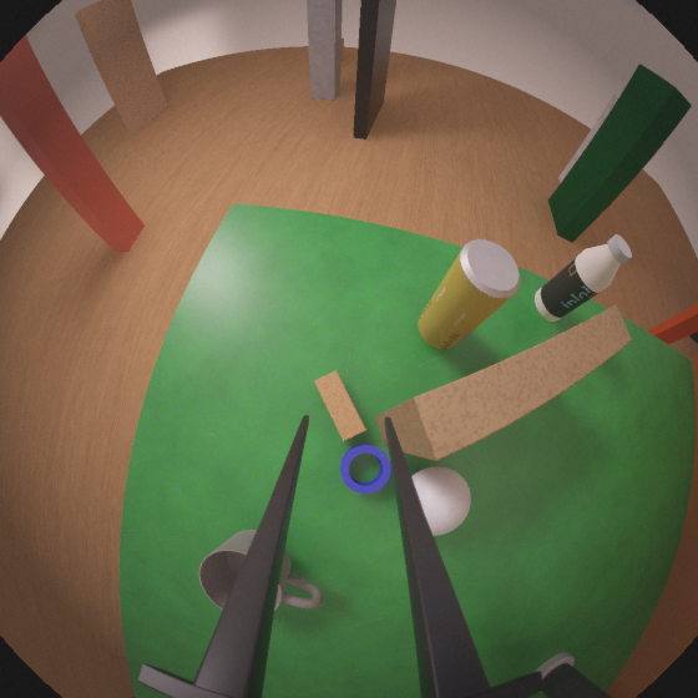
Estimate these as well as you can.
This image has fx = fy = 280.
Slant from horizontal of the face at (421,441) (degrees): 90
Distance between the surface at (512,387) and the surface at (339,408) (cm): 16.6
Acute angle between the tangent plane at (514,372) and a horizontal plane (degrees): 0
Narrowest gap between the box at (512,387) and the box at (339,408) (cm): 1.4
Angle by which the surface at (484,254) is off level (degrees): 0
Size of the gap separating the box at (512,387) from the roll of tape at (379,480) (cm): 0.6
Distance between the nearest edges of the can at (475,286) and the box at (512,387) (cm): 4.1
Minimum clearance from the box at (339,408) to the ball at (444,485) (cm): 6.2
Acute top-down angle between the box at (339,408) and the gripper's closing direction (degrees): 62
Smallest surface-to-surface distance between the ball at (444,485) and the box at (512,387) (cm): 3.0
